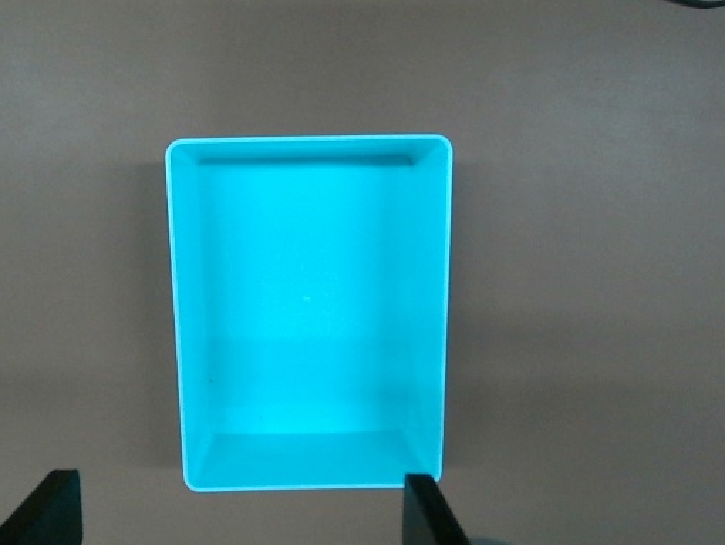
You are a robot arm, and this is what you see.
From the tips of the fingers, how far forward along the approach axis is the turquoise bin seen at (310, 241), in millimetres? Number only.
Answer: 410
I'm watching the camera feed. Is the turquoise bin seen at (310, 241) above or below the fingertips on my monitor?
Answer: above
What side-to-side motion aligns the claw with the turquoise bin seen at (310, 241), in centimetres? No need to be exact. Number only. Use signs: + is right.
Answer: +4
